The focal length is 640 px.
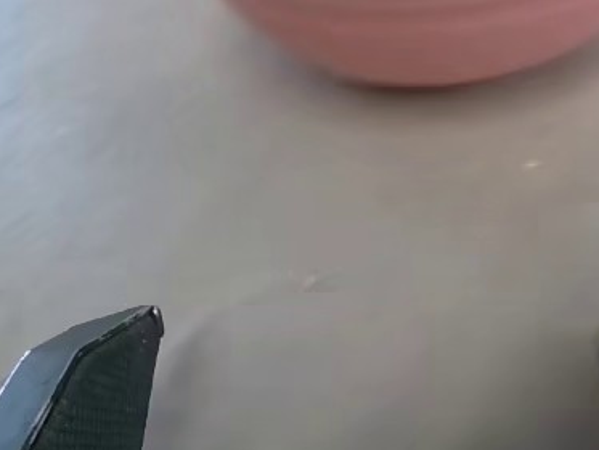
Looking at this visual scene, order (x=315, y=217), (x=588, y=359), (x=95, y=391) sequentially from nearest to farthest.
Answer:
(x=95, y=391)
(x=588, y=359)
(x=315, y=217)

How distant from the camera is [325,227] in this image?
0.426 feet

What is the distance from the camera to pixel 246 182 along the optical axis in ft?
0.478

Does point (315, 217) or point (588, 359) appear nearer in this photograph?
point (588, 359)

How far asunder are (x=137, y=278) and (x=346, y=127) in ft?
0.195

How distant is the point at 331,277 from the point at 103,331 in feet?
0.161

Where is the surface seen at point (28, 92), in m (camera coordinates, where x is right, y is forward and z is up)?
(-0.081, 0.198, 0.040)

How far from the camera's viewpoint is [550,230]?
0.117 metres

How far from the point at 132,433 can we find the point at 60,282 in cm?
5.7

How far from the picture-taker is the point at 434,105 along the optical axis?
15.0 centimetres

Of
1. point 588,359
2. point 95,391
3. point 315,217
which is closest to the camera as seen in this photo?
point 95,391

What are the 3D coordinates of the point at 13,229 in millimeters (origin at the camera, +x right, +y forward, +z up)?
(-67, 151, -1)

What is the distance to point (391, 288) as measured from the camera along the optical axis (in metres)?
0.116

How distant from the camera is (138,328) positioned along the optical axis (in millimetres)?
91

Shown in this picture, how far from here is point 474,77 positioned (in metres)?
0.143

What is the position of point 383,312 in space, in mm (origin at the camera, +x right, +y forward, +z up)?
(15, 112, -16)

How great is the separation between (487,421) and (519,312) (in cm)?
2.2

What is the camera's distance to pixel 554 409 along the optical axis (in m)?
0.094

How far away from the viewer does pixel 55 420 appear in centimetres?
6.6

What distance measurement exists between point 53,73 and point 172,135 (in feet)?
0.206

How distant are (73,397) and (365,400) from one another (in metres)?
0.048

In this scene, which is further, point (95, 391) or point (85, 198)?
point (85, 198)

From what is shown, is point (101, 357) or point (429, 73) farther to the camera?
point (429, 73)
